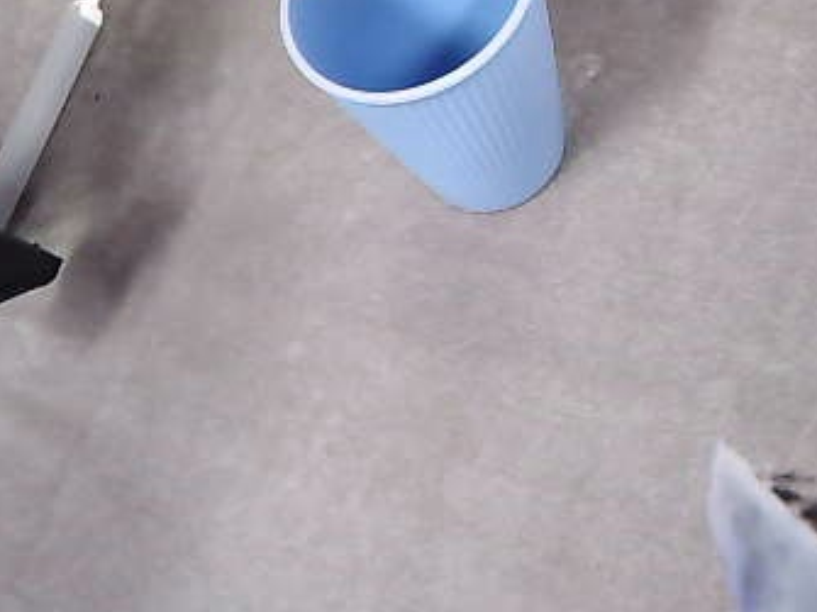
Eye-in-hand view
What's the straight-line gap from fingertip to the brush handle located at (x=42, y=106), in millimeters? approximately 408 mm
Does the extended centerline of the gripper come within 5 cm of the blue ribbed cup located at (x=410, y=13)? yes
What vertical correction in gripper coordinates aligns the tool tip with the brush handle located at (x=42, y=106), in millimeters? down 36 mm
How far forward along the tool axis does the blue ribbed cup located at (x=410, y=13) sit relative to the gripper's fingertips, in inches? approximately 11.4 in
